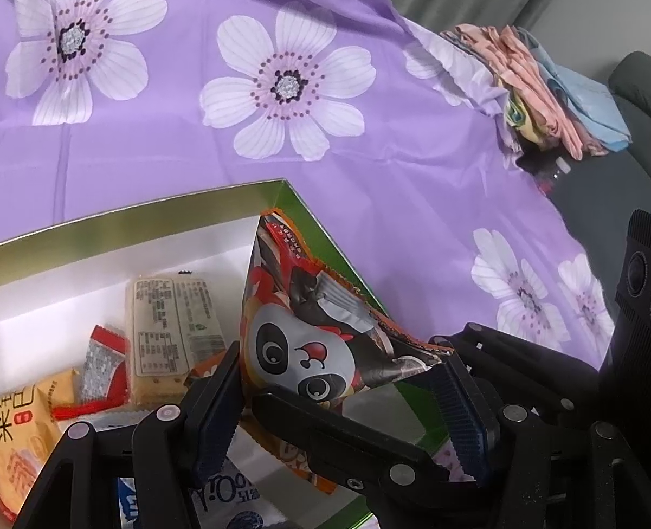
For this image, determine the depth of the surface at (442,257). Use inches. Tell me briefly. 14.2 inches, roughly.
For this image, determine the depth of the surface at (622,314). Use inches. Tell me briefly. 3.6 inches, roughly.
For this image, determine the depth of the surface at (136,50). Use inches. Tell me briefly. 11.3 inches, roughly.
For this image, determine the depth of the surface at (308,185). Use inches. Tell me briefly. 13.8 inches, roughly.
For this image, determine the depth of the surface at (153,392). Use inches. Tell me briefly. 5.2 inches, roughly.
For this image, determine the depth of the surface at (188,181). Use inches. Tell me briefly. 11.5 inches, roughly.
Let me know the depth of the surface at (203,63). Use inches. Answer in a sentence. It's 13.2 inches away.
